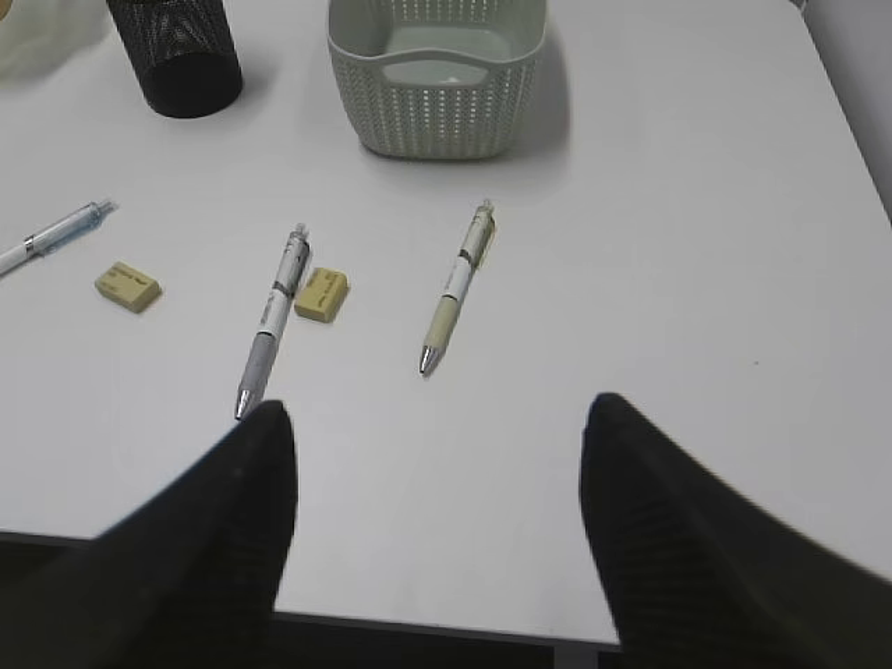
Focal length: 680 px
Would a person facing the camera see the pen at (x=481, y=229) to the left of the eraser at (x=121, y=285)?

Yes.

Looking from the camera, should the label 'the pen at (x=481, y=229) is on the right of the eraser at (x=121, y=285)' be rejected?

No.

